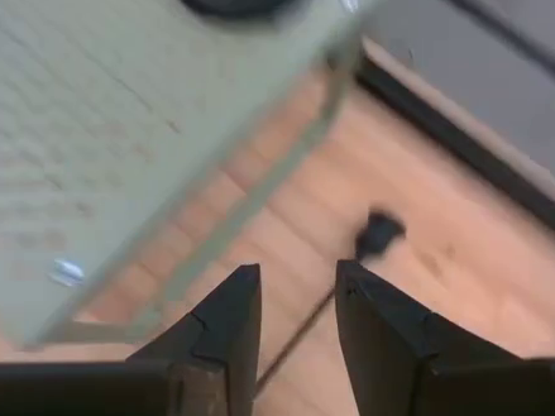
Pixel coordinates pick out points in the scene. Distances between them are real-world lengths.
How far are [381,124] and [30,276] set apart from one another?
11.31 inches

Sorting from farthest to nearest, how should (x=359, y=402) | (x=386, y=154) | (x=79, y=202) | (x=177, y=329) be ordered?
(x=386, y=154) → (x=79, y=202) → (x=359, y=402) → (x=177, y=329)

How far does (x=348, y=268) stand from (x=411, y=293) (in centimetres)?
24.5

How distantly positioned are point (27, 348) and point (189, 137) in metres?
0.103

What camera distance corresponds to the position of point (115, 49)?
0.585 ft

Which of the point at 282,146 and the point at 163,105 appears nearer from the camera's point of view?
the point at 163,105

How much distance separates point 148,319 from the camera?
0.299 metres

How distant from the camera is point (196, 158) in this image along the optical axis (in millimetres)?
169

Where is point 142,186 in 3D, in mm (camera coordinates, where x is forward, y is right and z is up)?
(164, -55, 9)

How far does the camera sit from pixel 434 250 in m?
0.333

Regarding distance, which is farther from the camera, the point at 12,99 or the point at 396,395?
the point at 12,99

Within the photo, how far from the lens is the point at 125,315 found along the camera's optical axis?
0.976ft

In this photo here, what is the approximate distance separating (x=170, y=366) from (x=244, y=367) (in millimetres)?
38

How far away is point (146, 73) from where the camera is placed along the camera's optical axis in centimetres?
17.7

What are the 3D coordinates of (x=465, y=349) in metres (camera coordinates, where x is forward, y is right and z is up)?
(0.062, 0.028, -0.021)

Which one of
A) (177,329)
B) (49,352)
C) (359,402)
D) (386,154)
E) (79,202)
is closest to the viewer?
(177,329)

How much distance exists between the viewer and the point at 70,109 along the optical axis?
17.0 centimetres

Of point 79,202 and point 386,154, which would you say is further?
point 386,154

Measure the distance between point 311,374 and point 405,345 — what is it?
0.256m

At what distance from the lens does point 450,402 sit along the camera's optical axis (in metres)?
0.055

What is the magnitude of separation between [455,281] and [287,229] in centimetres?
14.1

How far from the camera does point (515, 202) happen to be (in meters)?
0.347

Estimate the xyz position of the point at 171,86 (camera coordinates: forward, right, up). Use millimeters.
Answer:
(176, -47, 53)
